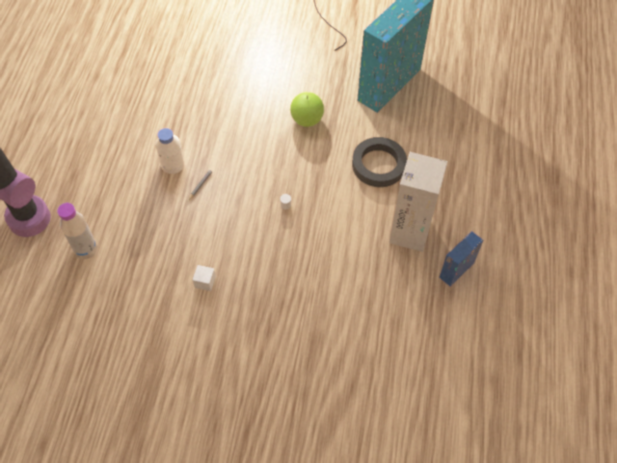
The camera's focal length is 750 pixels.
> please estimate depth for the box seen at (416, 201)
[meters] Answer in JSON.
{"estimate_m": 1.33}
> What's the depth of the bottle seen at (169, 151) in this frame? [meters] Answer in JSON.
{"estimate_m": 1.50}
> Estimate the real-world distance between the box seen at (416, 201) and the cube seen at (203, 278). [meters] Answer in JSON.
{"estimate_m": 0.42}
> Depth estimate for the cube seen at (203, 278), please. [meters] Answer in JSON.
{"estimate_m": 1.40}
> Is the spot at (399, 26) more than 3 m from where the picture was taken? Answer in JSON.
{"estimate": false}
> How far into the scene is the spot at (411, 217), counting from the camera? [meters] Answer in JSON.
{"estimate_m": 1.38}
